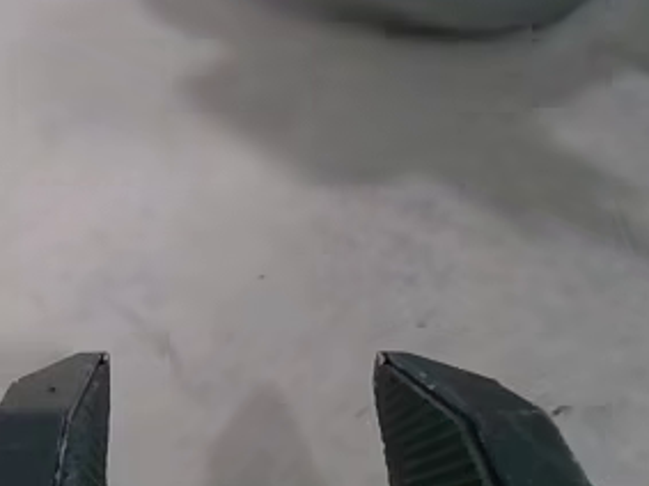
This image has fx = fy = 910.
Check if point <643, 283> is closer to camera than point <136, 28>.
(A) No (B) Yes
B

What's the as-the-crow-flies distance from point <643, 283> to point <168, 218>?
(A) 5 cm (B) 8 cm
B

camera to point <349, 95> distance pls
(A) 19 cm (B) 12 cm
A

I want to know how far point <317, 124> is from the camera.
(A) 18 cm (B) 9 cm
A

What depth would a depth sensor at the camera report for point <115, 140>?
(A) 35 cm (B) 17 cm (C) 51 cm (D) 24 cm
B

